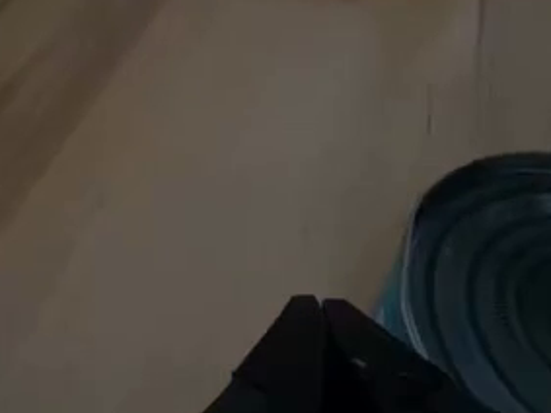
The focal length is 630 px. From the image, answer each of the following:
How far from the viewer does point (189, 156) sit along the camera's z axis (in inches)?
6.90

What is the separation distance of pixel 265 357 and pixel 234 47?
15.2 centimetres

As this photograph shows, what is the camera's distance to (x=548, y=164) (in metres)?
0.135

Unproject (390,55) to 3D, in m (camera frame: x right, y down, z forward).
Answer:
(0.040, -0.053, 0.223)

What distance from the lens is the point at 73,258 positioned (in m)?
0.148

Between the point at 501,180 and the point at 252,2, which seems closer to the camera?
the point at 501,180

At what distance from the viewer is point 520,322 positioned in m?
0.116

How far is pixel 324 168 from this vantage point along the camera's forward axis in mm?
179

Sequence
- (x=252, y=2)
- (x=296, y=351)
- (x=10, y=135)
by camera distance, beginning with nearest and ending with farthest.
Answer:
(x=296, y=351)
(x=10, y=135)
(x=252, y=2)

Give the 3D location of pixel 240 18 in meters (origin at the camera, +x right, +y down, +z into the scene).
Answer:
(-0.013, -0.067, 0.225)

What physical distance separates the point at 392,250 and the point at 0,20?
14.7cm

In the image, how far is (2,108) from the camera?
179 millimetres

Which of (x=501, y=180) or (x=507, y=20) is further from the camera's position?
(x=507, y=20)

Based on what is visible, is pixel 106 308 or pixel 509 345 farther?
pixel 106 308

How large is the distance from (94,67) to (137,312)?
91 millimetres

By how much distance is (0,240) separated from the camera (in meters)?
0.148

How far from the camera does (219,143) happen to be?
7.11 inches

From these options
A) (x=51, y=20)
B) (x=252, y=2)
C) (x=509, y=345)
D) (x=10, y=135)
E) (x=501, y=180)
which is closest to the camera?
(x=509, y=345)

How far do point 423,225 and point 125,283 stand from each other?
68 millimetres

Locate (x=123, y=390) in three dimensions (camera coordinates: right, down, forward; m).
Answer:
(-0.031, 0.038, 0.127)

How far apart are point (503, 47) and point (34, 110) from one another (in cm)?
16.7

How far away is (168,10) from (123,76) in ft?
0.135

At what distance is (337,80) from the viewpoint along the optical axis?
209mm
